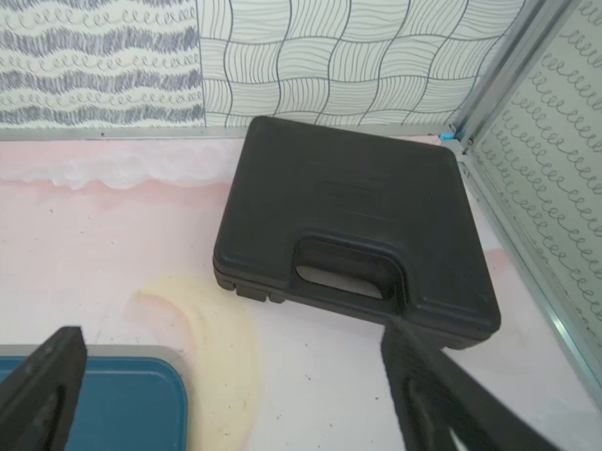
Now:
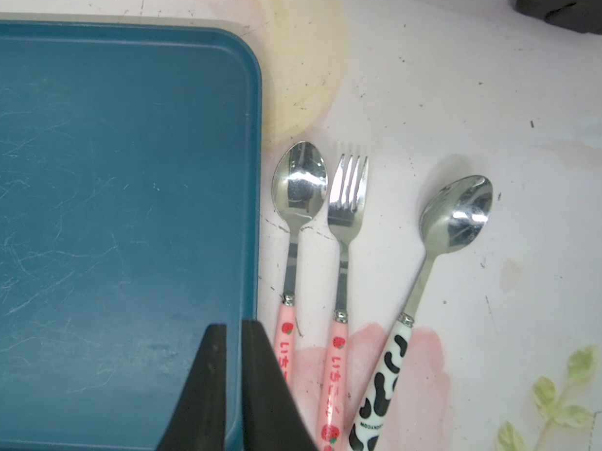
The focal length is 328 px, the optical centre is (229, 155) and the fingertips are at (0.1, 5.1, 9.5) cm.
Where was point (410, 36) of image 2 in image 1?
[312, 354]
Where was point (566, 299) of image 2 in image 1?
out of view
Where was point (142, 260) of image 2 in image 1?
out of view
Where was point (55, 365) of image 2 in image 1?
out of view
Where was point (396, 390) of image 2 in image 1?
out of view
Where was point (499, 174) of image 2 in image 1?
out of view
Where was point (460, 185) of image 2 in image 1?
out of view
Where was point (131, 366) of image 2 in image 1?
out of view
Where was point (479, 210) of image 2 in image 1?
out of view
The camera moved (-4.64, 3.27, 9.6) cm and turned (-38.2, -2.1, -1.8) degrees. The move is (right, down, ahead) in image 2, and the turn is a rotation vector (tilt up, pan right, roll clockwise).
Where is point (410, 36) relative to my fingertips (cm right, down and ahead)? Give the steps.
Same point in image 1: (312, 354)
Lens distortion: small
With the camera's turn undone = (312, 354) rotated by (38.2, 2.1, 1.8) degrees = (310, 118)
Shift in x = 310 - 410 = -100 px
Pixels from centre = 310 - 229 = 81 px
Depth = (focal length × move right - pixels from centre × move ahead) / shift = (328 × (-4.64) - 81 × 9.6) / (-100) = (-1521.92 - 777.6) / (-100) = -2299.52 / (-100) = 23.0 cm
Right of the camera ≈ 12.7 cm
Down from the camera ≈ -7.8 cm
Offset = (right, down, depth) - fingertips = (12.7, -7.8, 23.0) - (0.1, 5.1, 9.5) = (12.6, -12.9, 13.5) cm
Would the fingertips close on that exact spot? no
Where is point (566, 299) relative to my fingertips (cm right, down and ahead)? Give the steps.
Same point in image 1: out of view, so can't triangulate
Estimated depth ≈ 21.8 cm
Right of the camera ≈ 22.5 cm
Down from the camera ≈ 9.0 cm
Offset = (right, down, depth) - fingertips = (22.5, 9.0, 21.8) - (0.1, 5.1, 9.5) = (22.4, 3.9, 12.3) cm
Would the fingertips close on that exact spot? no
